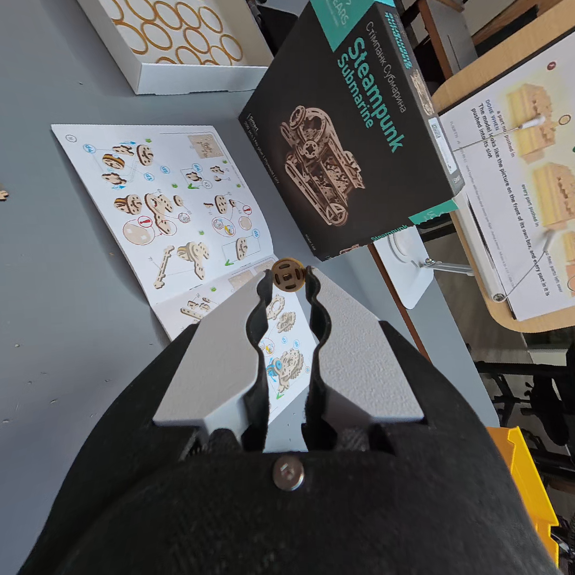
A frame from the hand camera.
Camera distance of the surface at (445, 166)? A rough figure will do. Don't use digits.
Twenty centimetres

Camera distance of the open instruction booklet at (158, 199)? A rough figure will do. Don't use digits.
Twenty-three centimetres

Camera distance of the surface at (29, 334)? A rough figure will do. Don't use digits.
Seventeen centimetres

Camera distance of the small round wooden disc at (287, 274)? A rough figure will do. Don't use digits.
Fifteen centimetres

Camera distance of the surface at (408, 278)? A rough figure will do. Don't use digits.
Forty-seven centimetres

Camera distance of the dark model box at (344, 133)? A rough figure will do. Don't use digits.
Twenty-four centimetres

